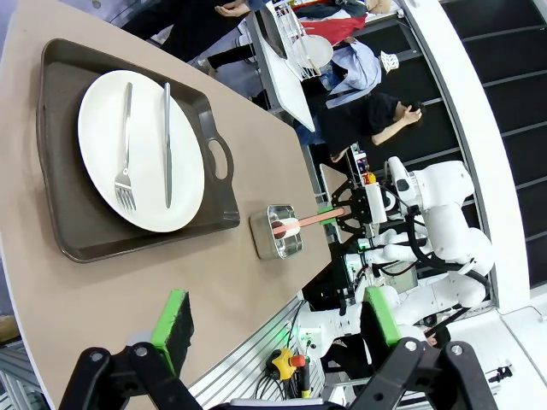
Estimate the extra distance from the camera to the point at <518, 317> compared with the point at <98, 38>. I need it in cm. Round it. 286
which one is more distant the point at <339, 318> or the point at <514, 325> point at <514, 325>
What distance is the point at <37, 186> from the camera at, in cm? Round it. 27
How far off is the point at <98, 38> from the point at <339, 318>, in cm? Round it. 109
Along the viewing direction, how far away is the point at <179, 247>, in cm? Round it. 47
What is the Euclidean distance between the point at <518, 317> and the point at <37, 186>, in cm? Round it. 505
